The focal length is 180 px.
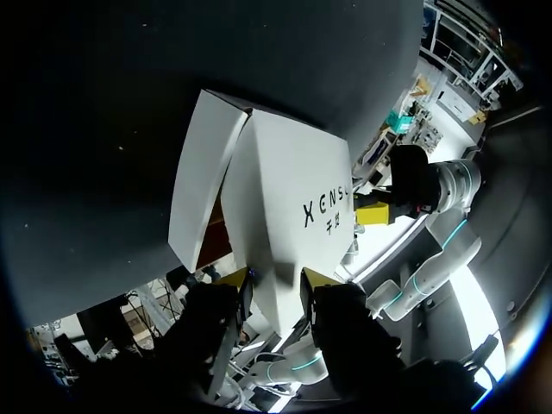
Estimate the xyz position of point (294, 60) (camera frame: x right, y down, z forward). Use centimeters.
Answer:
(1.3, -11.2, 11.1)

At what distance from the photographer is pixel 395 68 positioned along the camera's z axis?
264 mm

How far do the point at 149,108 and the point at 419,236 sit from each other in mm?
5266

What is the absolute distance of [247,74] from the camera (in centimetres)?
9.6

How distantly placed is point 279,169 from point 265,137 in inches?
0.83

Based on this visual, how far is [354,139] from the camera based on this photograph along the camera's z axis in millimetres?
409

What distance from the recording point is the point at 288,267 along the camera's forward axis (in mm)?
122

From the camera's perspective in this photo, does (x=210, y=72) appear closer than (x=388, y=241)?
Yes

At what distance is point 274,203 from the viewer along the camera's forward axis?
107 millimetres

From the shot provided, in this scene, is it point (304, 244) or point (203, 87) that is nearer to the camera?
point (203, 87)

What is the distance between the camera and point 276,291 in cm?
11.5

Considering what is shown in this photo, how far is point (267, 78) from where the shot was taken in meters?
0.11

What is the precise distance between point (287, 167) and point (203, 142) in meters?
0.05

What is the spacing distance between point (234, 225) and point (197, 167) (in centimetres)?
4.4

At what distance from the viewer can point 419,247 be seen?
355.7cm

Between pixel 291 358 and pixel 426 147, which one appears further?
pixel 426 147

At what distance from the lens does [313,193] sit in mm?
146

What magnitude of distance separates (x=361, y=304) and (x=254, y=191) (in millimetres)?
79

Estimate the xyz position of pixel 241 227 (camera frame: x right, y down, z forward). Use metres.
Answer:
(-0.022, 0.015, 0.113)

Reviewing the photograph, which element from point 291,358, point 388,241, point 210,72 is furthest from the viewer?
point 388,241

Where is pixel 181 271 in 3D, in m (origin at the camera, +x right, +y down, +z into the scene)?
(-0.595, 0.424, 0.962)

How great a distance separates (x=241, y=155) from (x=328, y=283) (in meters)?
0.08

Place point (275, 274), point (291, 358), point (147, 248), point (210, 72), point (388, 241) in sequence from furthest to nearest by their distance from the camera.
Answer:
point (388, 241), point (291, 358), point (147, 248), point (275, 274), point (210, 72)
